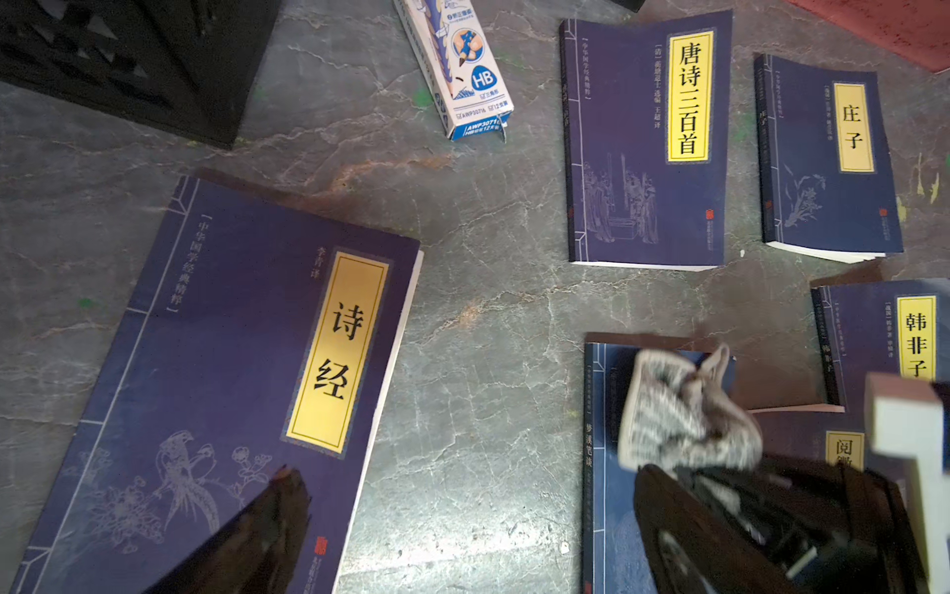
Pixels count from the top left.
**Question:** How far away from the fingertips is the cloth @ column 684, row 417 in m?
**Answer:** 0.194

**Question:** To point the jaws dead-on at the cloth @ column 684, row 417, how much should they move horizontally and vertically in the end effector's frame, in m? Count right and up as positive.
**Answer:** [0.143, -0.082]

